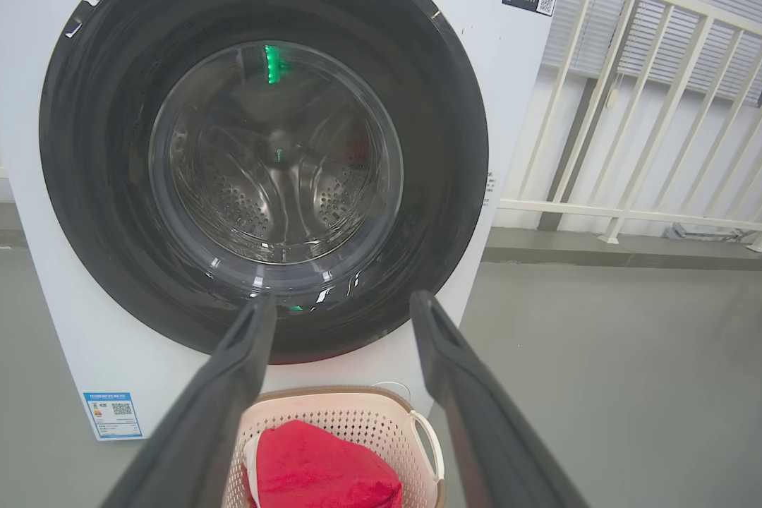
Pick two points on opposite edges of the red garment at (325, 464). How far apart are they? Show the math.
Physical span ≈ 19.7 cm
Edges: (256, 464), (387, 464)
Span in the image = 387 − 256 = 131 px
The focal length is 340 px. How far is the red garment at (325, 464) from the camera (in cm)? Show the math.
Distance from the camera = focal length × physical span ÷ span in the image = 340 × 19.7 ÷ 131 = 51.1 cm
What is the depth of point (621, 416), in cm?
79.7
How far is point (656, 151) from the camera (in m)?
1.531
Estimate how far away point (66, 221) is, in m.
0.374
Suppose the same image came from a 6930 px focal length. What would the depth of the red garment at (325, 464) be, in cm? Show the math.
Distance from the camera = focal length × physical span ÷ span in the image = 6930 × 19.7 ÷ 131 = 1042.1 cm
